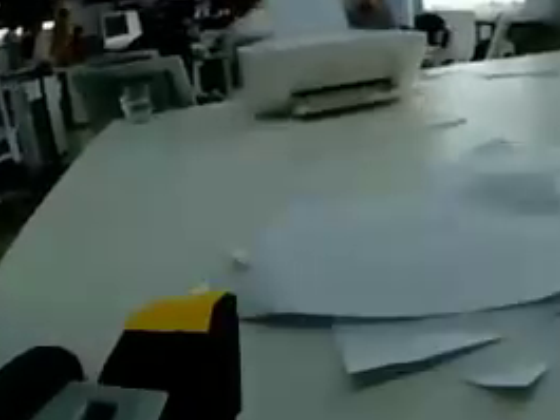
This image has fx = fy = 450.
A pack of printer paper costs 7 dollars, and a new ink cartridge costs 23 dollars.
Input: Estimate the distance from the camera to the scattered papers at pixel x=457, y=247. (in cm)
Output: 36.0 centimetres
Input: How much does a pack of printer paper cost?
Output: A pack of printer paper costs 7 dollars.
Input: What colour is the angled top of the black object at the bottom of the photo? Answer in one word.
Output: Yellow
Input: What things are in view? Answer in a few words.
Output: White table, papers, printer, clear cup, black-and-yellow gripper part
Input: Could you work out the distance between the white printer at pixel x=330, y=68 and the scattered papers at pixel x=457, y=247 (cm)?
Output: 68.2 centimetres
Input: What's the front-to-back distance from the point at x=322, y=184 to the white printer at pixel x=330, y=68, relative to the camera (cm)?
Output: 38.4 centimetres
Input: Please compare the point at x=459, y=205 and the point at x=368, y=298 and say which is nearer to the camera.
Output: the point at x=368, y=298
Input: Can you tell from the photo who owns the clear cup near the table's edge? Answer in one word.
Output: No
